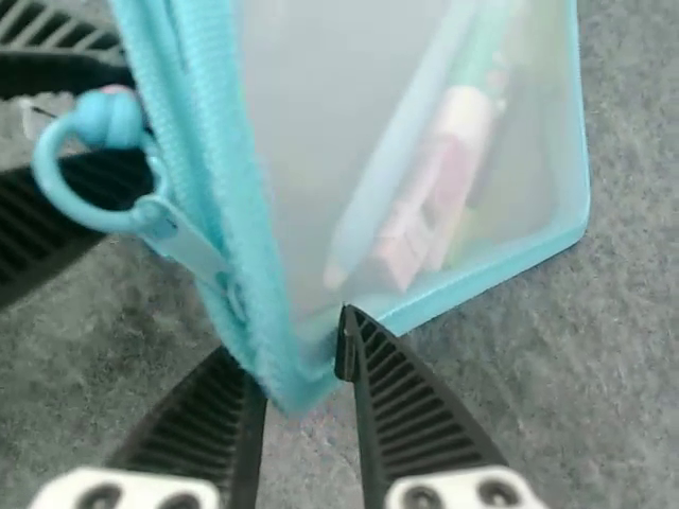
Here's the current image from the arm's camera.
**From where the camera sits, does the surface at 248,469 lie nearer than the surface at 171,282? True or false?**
True

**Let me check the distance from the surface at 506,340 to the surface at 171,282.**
14.6 cm

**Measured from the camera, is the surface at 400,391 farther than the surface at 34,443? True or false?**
False

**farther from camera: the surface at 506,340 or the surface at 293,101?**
The surface at 506,340

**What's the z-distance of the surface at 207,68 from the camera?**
9.4 cm

